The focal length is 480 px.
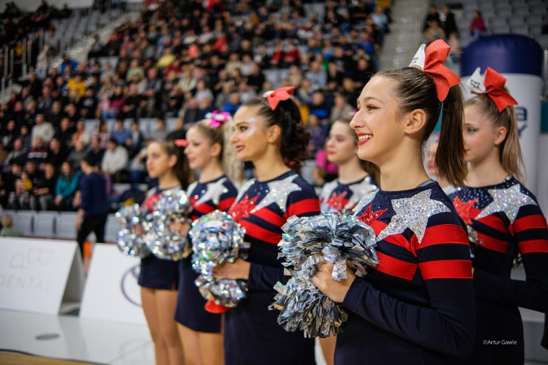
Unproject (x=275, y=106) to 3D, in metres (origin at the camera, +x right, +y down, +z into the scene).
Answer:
(0.01, -0.32, 2.01)

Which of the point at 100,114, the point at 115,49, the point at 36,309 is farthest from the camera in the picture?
the point at 115,49

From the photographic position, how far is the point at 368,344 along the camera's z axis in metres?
1.13

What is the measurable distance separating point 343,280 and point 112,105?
9.68 metres

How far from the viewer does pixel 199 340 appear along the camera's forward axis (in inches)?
87.5

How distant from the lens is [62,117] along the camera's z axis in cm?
980

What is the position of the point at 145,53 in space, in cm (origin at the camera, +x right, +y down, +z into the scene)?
(-298, -299, 1112)

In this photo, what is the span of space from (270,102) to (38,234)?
7167 mm

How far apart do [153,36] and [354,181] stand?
9894 millimetres

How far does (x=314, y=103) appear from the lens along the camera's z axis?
7.44 m

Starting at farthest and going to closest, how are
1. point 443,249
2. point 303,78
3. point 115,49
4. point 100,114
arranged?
point 115,49
point 100,114
point 303,78
point 443,249

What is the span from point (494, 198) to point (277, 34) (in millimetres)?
9132

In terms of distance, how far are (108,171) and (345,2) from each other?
19.8 feet

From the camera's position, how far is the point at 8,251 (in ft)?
15.1

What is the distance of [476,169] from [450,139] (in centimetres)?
59

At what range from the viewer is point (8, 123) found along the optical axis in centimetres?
834

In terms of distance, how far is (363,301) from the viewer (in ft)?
3.48

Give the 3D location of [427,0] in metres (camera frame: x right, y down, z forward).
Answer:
(3.31, -3.93, 10.40)

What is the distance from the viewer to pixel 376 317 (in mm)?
1049

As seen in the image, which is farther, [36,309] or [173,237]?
[36,309]

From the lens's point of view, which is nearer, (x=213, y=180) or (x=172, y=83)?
(x=213, y=180)

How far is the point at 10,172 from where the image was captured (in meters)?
8.15

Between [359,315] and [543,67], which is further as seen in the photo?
[543,67]
